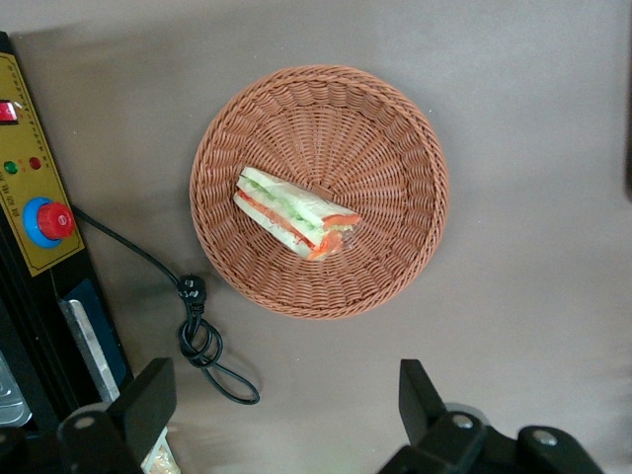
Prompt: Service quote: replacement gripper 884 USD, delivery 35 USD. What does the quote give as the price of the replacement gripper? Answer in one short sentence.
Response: The replacement gripper is quoted at 884 USD.

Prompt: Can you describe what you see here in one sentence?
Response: A wrapped sandwich sits in a round woven basket on a grey surface, with a black machine with a yellow control panel and a bundled black cable to the left, and dark gripper parts along the bottom edge.

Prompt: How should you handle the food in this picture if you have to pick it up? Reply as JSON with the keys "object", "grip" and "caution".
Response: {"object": "sandwich", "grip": "close gently across its narrow sides", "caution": "it is soft, so avoid squeezing the filling out"}

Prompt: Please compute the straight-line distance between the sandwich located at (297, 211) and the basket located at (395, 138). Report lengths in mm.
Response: roughly 151 mm

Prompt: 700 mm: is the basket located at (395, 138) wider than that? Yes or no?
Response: no

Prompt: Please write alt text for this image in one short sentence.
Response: Overhead view of a sandwich in a round wicker basket beside a machine with a red push button.

